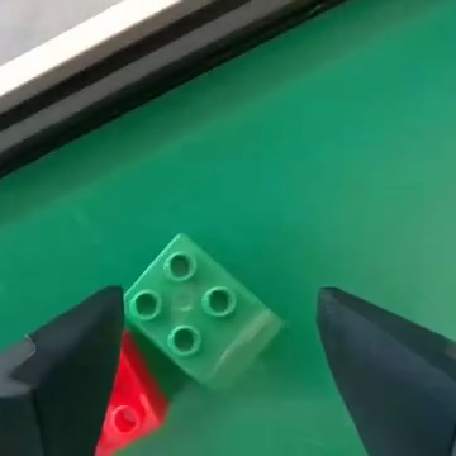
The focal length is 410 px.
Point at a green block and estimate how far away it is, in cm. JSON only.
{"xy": [188, 308], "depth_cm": 13.1}
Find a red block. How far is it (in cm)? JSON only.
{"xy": [128, 404], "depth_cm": 13.0}
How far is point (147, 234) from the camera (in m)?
0.15
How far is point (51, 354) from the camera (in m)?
0.07
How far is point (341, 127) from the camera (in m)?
0.15
